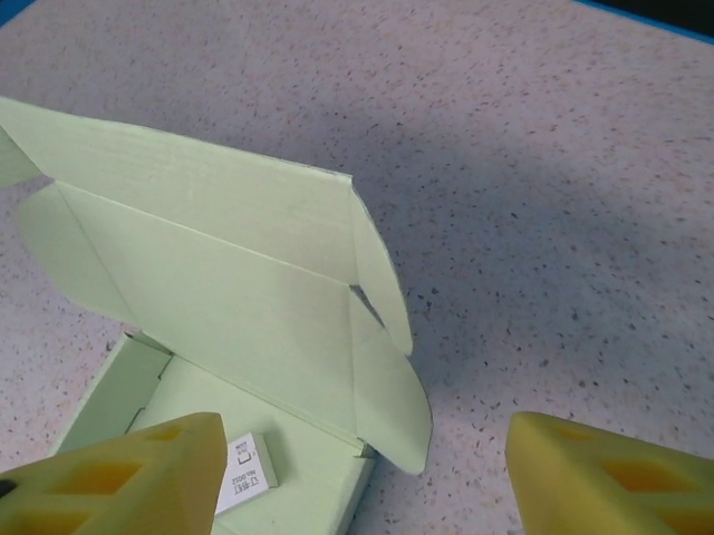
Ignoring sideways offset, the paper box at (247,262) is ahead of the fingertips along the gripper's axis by 2.5 inches.
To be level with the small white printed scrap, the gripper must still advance 3.4 inches.
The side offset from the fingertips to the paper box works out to 1.5 inches left.
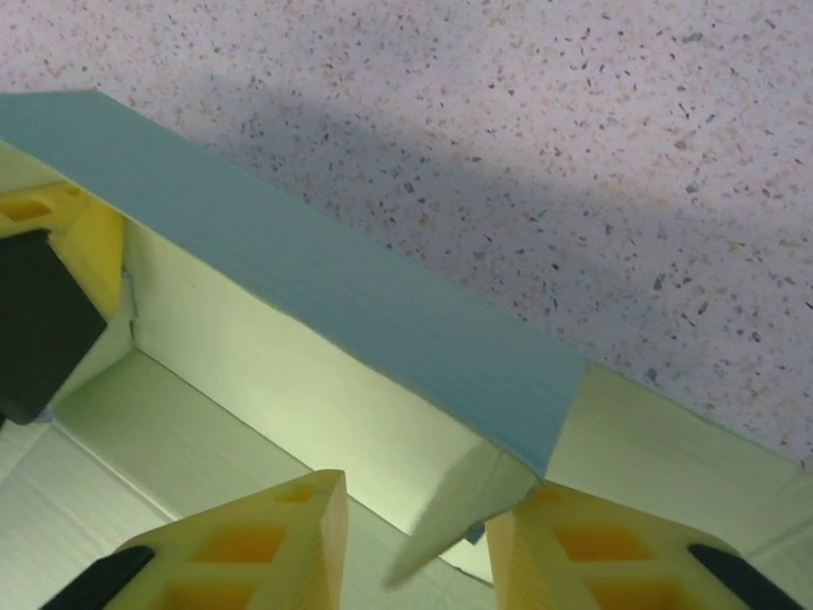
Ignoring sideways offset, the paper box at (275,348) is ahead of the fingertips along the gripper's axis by 2.5 inches.
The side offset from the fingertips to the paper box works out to 1.7 inches left.
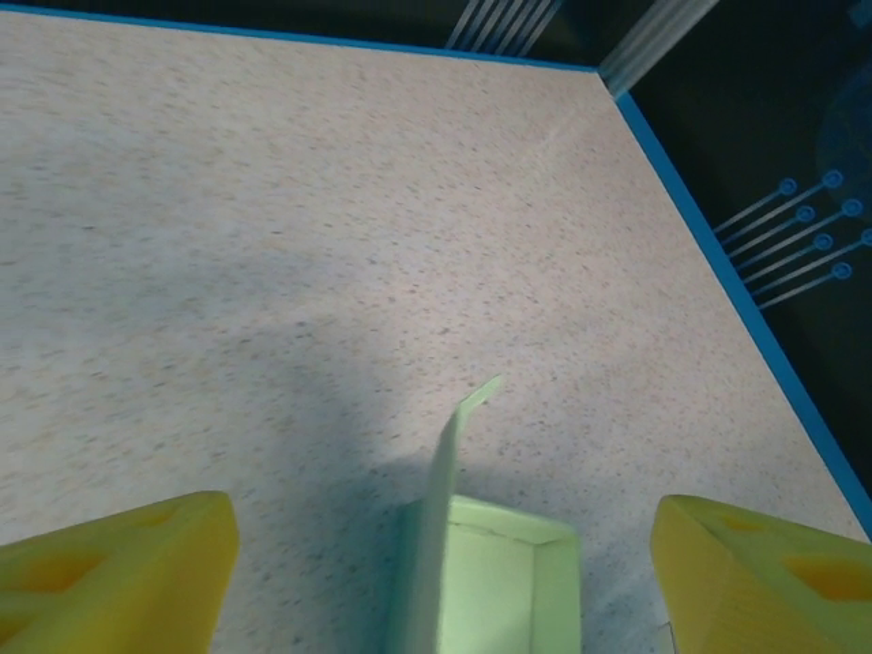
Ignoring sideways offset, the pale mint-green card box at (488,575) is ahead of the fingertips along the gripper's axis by 6.3 inches.
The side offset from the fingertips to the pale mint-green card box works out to 1.2 inches right.
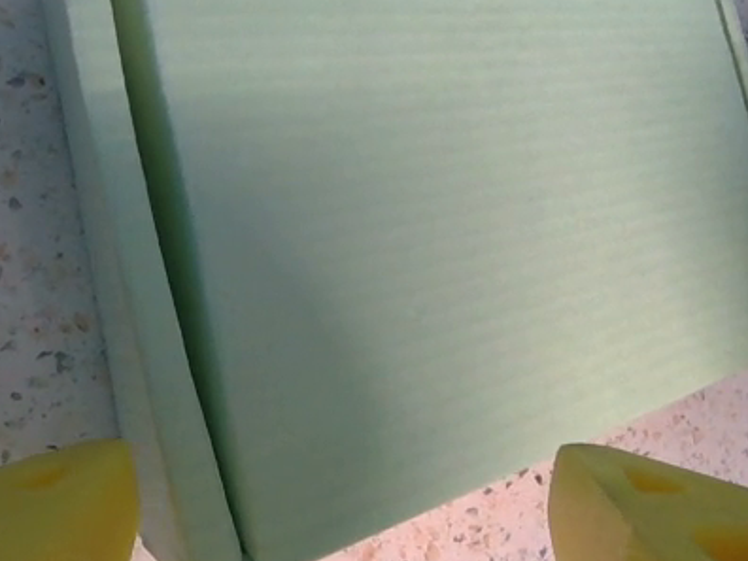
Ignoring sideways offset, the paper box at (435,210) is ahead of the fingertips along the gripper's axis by 1.6 inches.
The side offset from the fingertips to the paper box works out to 0.6 inches right.
